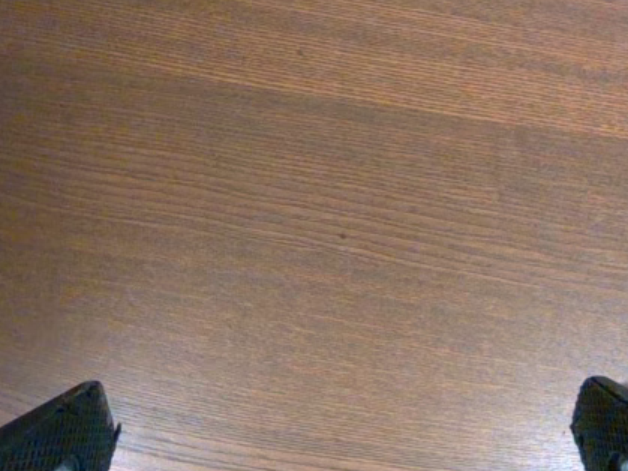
Query: Quick one: depth of the spot at pixel column 346, row 386 in m?
Result: Roughly 0.334 meters
Query: Length of the straight line joining the spot at pixel column 23, row 332 and the spot at pixel column 346, row 386 in m?
Result: Roughly 0.236 meters
Query: What is the distance between the spot at pixel column 468, row 230 and the spot at pixel column 472, row 219, measured point to point in m?
Result: Roughly 0.008 meters
Query: Camera-to-spot at pixel column 23, row 332 range in m?
Result: Roughly 0.363 meters
Query: depth from camera for the spot at pixel column 468, row 230
Measure in m.
Result: Roughly 0.320 meters
Query: Report the depth value at the spot at pixel column 333, row 168. Measure in m.
Result: Roughly 0.330 meters
